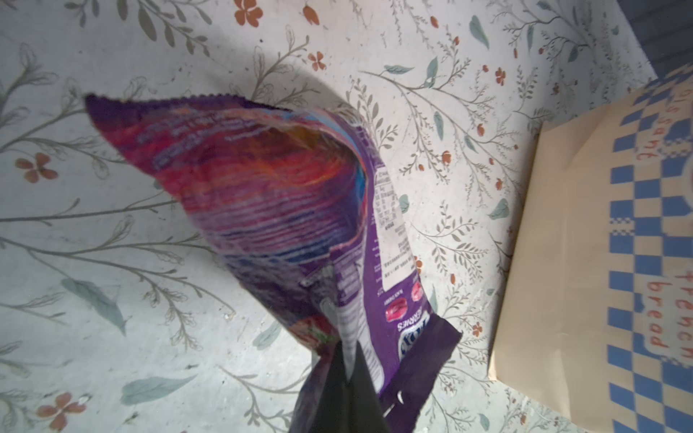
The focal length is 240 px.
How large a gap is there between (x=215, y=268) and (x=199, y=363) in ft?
0.16

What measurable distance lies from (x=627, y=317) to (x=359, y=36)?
10.10 inches

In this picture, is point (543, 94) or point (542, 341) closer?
point (542, 341)

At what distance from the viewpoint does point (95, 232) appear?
0.11 meters

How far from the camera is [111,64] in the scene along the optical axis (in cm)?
11.5

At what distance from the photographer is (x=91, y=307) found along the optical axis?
115 millimetres

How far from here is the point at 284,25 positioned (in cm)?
14.9

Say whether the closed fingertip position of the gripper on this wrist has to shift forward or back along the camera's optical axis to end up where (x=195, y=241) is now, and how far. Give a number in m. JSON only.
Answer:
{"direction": "forward", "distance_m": 0.038}

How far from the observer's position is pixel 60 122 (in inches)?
4.26

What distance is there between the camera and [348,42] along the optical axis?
0.17 metres

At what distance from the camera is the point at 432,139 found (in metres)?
0.21

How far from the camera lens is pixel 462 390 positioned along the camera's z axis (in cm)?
23.3

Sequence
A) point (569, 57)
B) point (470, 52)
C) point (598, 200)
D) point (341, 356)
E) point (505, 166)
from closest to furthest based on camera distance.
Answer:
point (341, 356) < point (598, 200) < point (470, 52) < point (505, 166) < point (569, 57)

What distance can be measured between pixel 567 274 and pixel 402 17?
23.4 cm

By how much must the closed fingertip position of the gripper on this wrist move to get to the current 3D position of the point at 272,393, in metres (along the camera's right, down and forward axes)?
(-0.046, 0.054, 0.059)

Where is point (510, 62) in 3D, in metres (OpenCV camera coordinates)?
(0.168, -0.148, 0.249)

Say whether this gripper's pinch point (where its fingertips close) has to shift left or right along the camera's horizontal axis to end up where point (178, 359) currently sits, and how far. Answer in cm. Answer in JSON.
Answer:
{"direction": "left", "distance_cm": 9.0}

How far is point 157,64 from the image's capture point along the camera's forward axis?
123 millimetres

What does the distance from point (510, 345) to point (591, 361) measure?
63 millimetres

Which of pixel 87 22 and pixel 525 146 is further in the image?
pixel 525 146

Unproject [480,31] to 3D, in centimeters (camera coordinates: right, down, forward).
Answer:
(12.6, -16.2, 22.8)

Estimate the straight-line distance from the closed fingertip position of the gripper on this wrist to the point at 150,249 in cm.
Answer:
11.0

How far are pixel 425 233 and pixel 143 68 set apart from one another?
8.04 inches

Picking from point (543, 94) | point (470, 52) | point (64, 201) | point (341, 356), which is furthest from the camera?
point (543, 94)

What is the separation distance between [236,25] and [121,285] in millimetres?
143

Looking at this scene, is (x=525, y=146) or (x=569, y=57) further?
(x=569, y=57)

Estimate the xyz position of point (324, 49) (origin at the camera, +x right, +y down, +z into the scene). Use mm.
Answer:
(-15, -104, 161)
